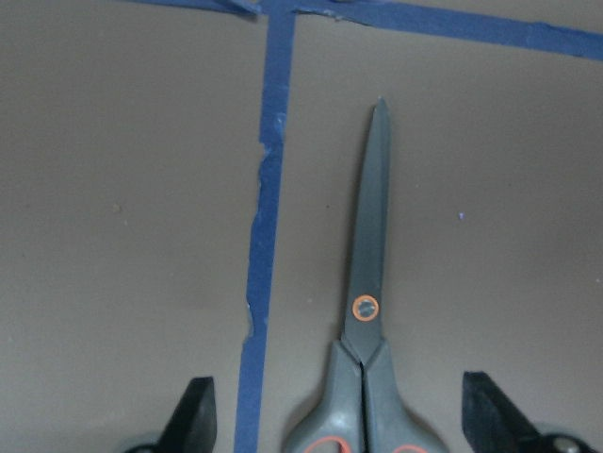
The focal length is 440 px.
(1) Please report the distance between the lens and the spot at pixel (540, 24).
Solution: 17.1 centimeters
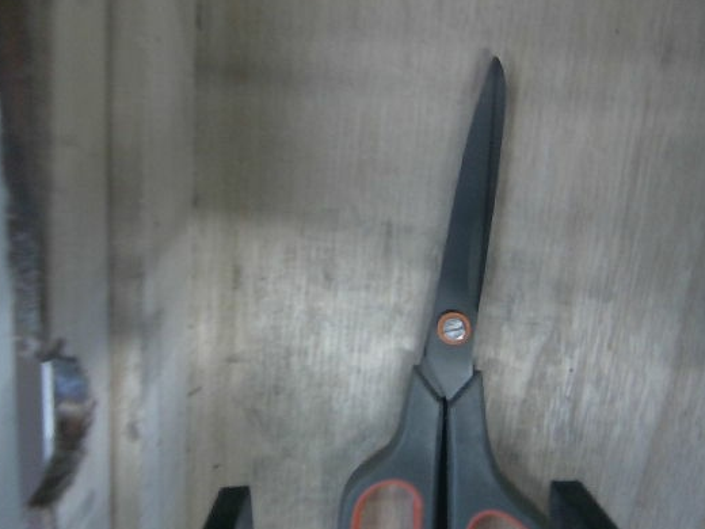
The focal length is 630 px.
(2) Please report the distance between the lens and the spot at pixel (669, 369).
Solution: 19.9 centimeters
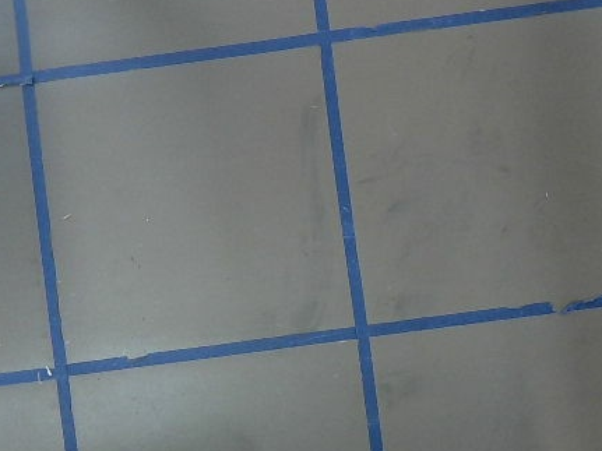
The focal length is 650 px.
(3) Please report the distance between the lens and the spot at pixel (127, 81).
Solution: 53.4 centimeters
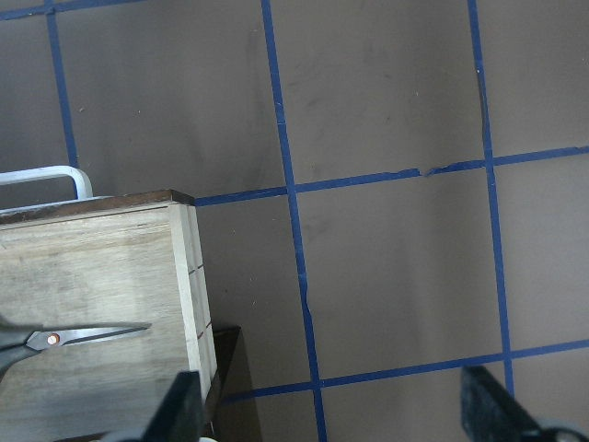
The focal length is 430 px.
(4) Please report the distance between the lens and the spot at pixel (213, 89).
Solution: 49.0 centimeters
